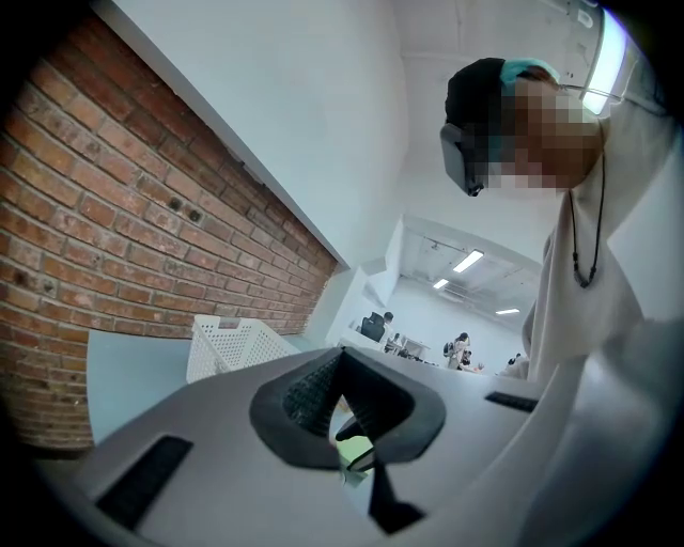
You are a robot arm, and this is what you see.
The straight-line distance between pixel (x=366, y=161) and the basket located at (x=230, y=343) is 1229 mm.
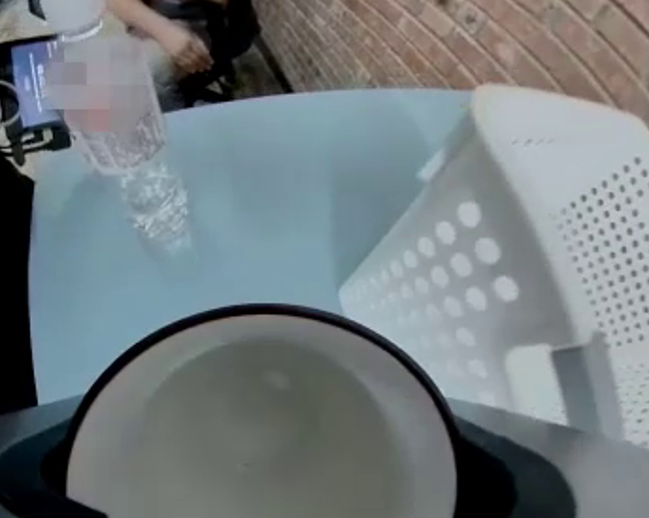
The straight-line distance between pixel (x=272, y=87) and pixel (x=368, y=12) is 856 mm.
